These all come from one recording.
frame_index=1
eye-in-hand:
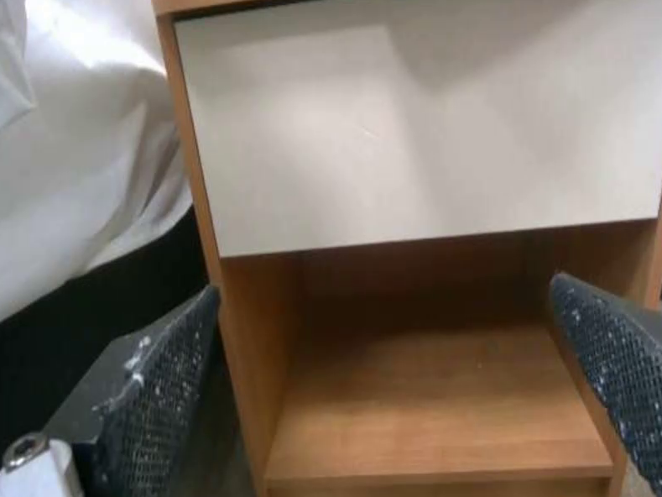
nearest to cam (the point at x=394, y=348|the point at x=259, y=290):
the point at x=259, y=290
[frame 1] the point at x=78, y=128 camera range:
0.297 m
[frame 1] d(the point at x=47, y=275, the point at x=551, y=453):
0.474 m
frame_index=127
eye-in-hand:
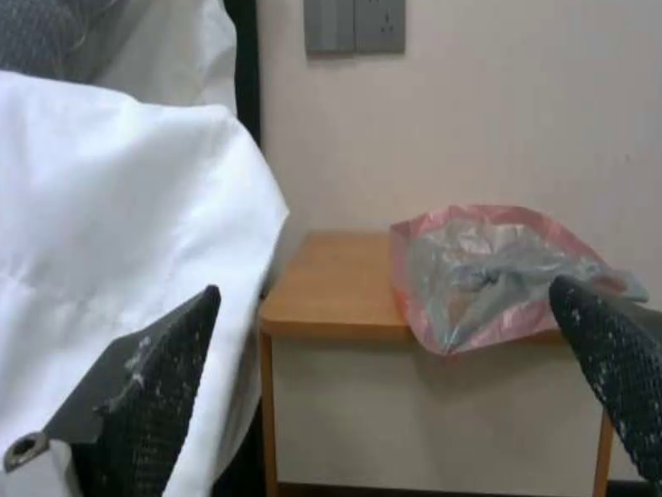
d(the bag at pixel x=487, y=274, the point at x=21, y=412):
0.438 m
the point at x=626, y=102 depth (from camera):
0.657 m
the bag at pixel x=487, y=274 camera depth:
0.473 m
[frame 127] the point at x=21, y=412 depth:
0.155 m
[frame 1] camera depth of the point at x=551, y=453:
0.428 m
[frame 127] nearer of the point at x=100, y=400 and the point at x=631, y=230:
the point at x=100, y=400
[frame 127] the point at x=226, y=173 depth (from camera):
0.181 m
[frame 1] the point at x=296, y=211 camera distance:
0.352 m
